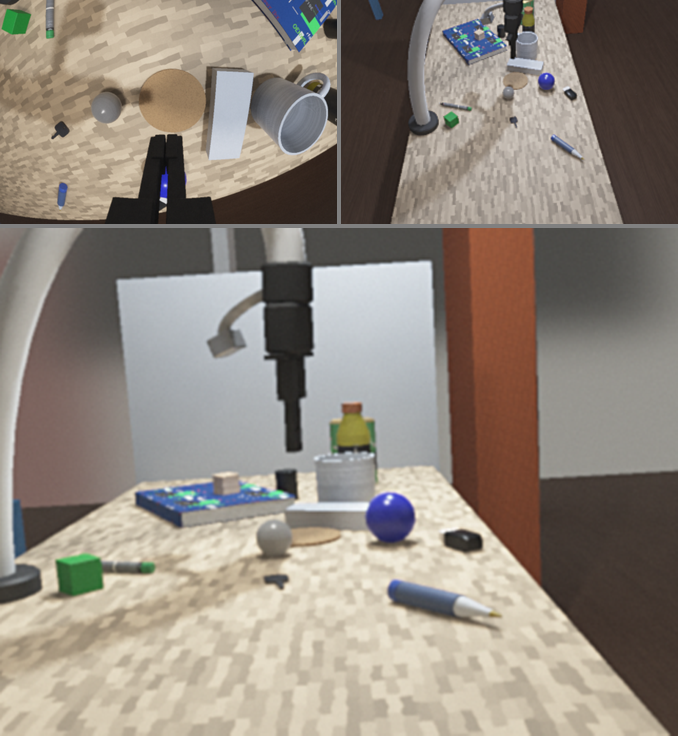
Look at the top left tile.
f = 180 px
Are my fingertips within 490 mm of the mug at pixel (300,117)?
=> yes
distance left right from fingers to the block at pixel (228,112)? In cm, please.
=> right 7 cm
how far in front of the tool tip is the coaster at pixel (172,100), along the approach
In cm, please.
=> approx. 10 cm
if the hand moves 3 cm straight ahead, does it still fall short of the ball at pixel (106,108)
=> yes
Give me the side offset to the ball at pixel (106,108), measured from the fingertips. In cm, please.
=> left 7 cm
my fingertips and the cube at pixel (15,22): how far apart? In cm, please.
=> approx. 26 cm
